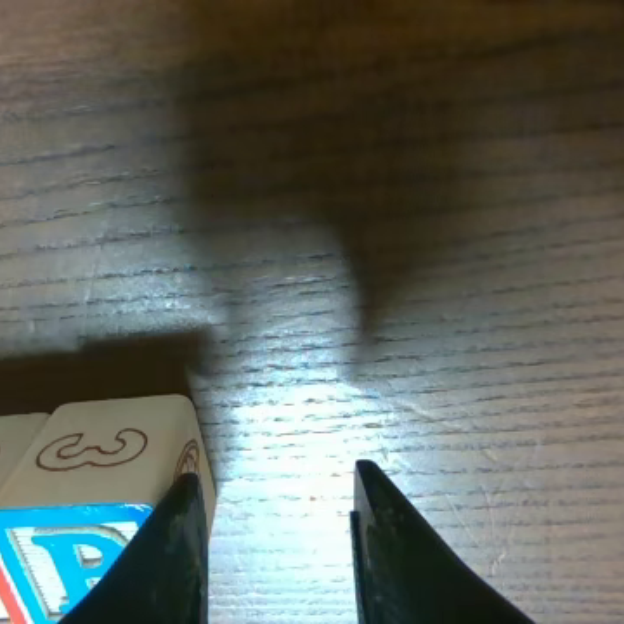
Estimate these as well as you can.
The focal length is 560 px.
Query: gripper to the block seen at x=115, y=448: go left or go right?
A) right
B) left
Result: B)
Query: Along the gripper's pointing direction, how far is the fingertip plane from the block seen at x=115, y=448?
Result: 8 mm
